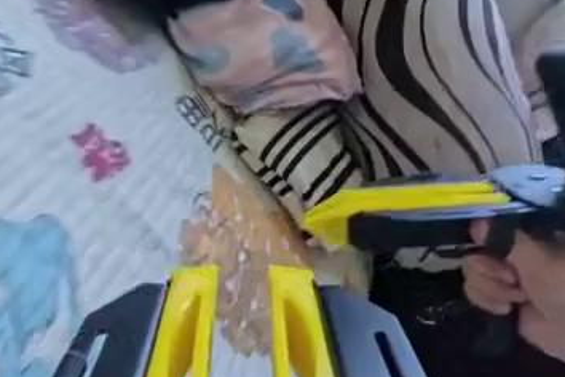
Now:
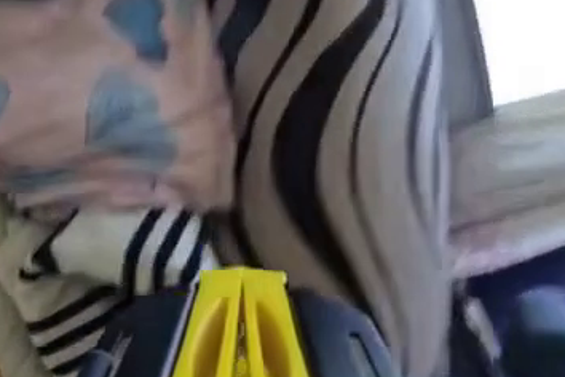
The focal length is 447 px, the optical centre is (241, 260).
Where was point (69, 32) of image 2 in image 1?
[248, 14]
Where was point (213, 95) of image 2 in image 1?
[334, 30]
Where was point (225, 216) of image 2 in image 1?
[359, 97]
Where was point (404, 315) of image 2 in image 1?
[486, 142]
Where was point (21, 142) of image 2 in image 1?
[241, 75]
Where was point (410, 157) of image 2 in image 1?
[464, 40]
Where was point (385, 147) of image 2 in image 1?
[443, 37]
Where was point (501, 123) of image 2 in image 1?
out of view
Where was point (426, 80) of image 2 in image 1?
out of view
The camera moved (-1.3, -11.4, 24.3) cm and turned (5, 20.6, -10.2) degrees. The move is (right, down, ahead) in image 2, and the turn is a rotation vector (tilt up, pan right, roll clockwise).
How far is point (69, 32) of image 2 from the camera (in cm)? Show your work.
Same point in image 1: (248, 14)
Lens distortion: too large to triangulate
Depth ≈ 24.4 cm
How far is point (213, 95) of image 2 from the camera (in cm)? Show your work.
Same point in image 1: (334, 30)
Lens distortion: too large to triangulate
Depth ≈ 33.0 cm
